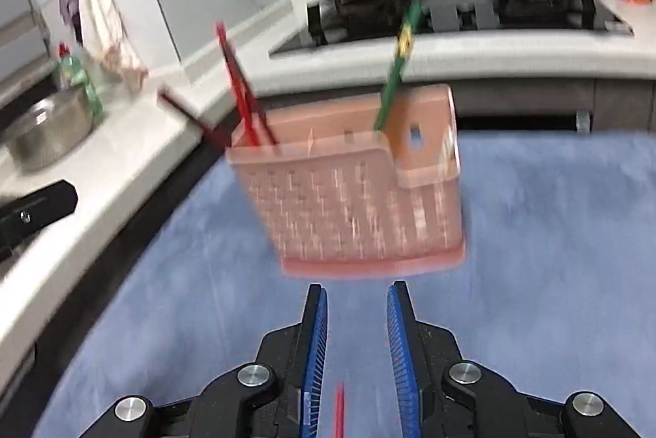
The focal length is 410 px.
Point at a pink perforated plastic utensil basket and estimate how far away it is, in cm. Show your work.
Position in the image: (347, 199)
Edges: (252, 203), (459, 174)
Size in pixels = sqrt((459 - 252)**2 + (203 - 174)**2) = 209 px
Physical size ~ 17.8 cm
Distance from the camera = focal length * physical size / size in pixels = 410 * 17.8 / 209 = 34.9 cm
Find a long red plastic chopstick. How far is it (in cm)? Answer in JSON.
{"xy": [340, 405], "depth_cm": 28.3}
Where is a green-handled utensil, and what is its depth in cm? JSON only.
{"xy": [405, 43], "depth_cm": 29.5}
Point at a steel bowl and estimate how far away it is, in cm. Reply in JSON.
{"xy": [57, 123], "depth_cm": 67.2}
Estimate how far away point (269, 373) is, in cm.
7.8
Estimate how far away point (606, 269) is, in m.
0.31
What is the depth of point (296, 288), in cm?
39.0
